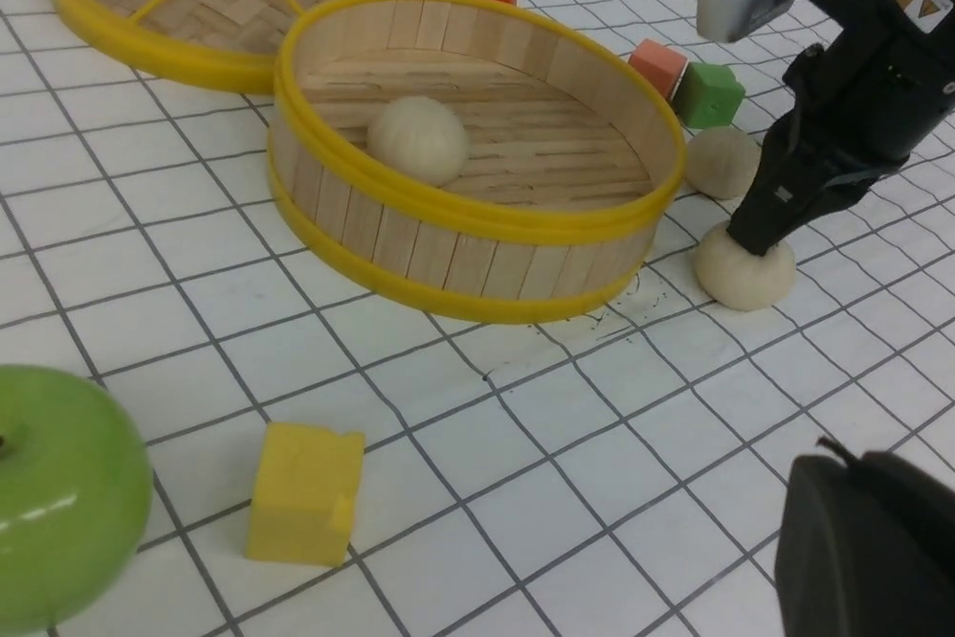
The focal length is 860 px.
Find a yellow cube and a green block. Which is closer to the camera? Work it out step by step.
Yellow cube: pixel (301, 509), depth ≈ 28.8 cm
Green block: pixel (710, 92), depth ≈ 61.8 cm
Comparison: 28.8 < 61.8
Answer: yellow cube
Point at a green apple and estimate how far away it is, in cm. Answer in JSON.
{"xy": [21, 470], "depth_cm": 23.5}
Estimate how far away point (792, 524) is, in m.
0.11
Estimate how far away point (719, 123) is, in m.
0.64
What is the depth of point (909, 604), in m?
0.09
